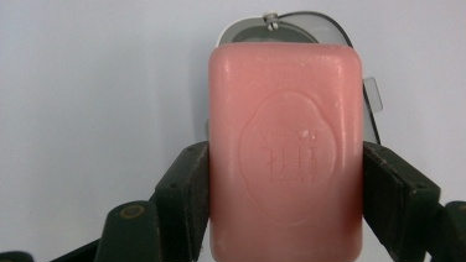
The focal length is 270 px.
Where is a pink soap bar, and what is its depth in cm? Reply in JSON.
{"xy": [286, 99], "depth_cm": 8.6}
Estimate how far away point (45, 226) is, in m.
0.163
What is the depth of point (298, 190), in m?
0.087
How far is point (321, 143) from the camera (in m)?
0.086
